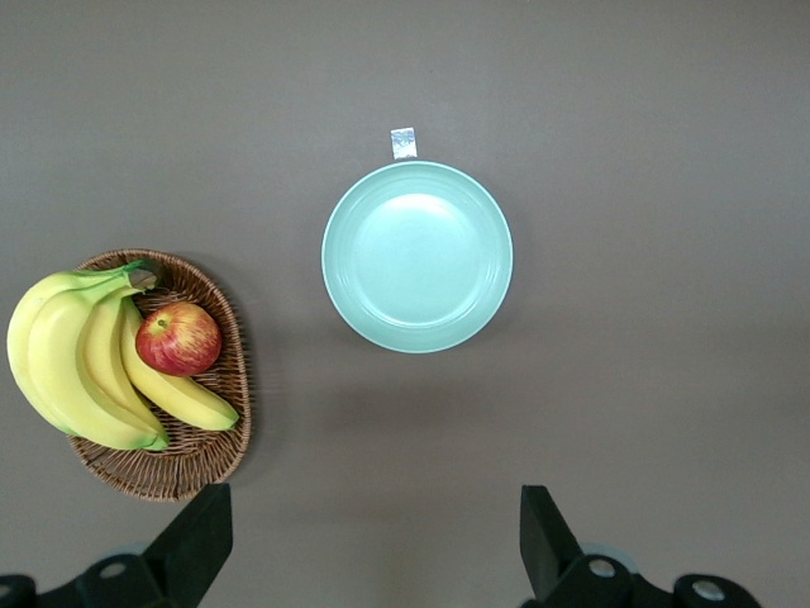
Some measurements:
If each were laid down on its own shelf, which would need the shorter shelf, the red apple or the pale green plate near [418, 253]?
the red apple
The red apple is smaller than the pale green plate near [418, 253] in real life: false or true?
true
